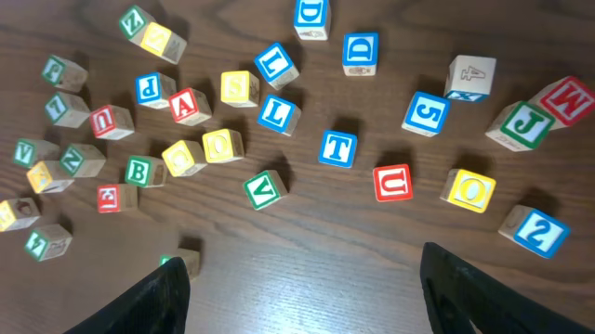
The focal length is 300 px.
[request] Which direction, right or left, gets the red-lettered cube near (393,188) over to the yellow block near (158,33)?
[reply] left
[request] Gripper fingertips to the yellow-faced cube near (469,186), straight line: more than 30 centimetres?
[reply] no
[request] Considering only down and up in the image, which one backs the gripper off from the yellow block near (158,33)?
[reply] down
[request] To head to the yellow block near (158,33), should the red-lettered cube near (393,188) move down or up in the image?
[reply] up
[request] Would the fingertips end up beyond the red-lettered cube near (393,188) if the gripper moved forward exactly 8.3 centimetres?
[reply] no
